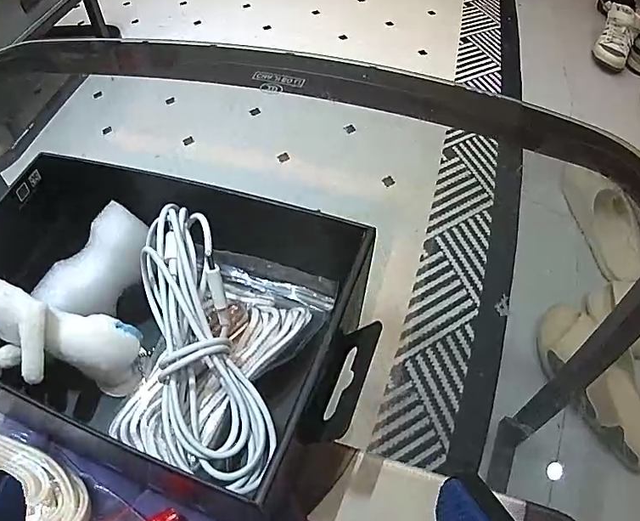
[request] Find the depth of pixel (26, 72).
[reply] 46.0 cm
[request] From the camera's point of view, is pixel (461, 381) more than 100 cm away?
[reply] nope
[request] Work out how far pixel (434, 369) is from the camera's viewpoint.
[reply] 61.4 cm
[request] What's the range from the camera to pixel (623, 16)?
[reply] 117.3 cm
